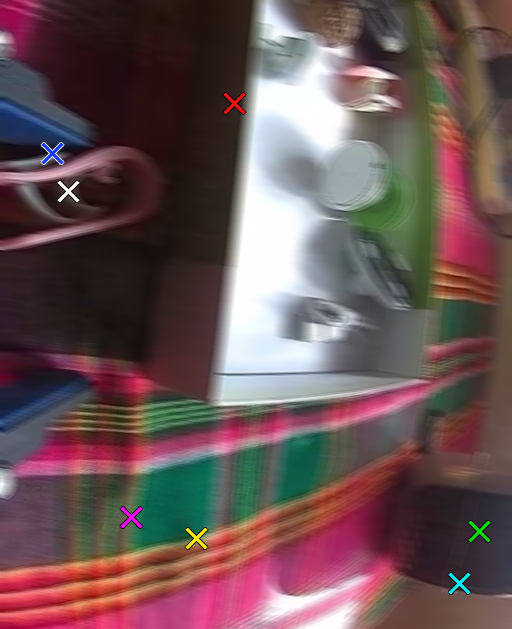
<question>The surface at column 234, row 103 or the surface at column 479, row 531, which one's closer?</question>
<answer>The surface at column 234, row 103, by the look of it.</answer>
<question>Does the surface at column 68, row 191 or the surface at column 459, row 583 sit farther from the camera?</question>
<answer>the surface at column 459, row 583</answer>
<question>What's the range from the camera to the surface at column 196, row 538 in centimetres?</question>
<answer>Estimated at 16.4 cm.</answer>
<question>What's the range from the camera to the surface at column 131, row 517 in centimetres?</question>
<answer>I'd say 14.1 cm.</answer>
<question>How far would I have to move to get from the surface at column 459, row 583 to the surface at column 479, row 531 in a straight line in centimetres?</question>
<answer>roughly 5.2 cm</answer>
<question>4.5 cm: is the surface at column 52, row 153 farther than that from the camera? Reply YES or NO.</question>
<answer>YES</answer>
